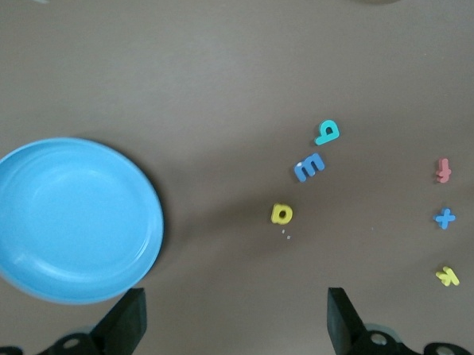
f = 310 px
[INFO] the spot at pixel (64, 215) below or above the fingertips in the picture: above
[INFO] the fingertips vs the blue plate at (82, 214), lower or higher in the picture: lower
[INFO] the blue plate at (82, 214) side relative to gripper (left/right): left
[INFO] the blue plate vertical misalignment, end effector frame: up 0.002 metres
